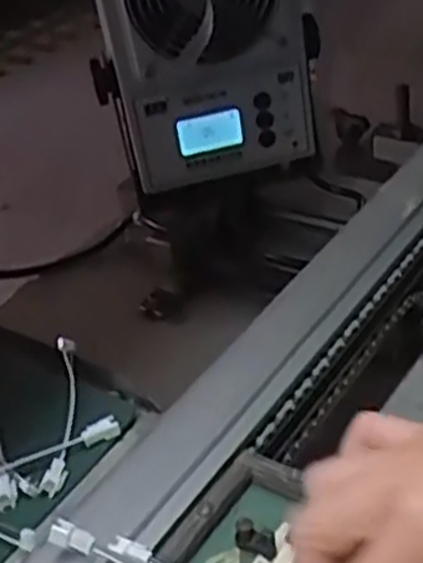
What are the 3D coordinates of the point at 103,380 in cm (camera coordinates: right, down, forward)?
(-5.8, 5.4, 44.6)

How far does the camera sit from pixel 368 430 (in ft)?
1.065

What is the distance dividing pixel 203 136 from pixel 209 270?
102 mm

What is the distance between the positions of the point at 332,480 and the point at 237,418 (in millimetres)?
122

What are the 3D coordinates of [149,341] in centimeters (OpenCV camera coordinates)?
(-4.8, 4.7, 64.8)

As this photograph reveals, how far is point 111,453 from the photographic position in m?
0.410

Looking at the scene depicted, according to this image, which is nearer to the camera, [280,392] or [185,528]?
[185,528]

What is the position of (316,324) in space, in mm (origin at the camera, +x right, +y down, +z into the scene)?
(59, 24, 461)

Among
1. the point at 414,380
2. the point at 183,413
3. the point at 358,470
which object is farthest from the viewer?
the point at 414,380

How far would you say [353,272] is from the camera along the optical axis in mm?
496

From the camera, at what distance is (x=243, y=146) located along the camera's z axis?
650 mm

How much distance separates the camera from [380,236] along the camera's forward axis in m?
0.515

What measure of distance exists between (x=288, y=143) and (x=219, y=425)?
305 millimetres

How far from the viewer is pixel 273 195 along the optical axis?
2.357 feet

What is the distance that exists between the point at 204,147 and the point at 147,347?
0.530 ft

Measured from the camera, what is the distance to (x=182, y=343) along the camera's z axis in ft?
2.094

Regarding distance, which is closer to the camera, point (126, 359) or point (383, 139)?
point (126, 359)

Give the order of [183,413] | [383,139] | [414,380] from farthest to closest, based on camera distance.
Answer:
1. [383,139]
2. [414,380]
3. [183,413]

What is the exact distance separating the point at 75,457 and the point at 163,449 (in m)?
0.044

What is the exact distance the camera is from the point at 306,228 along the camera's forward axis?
0.666 meters

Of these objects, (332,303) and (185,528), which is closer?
(185,528)

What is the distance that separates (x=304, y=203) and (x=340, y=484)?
0.456m

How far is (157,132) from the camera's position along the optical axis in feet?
2.075
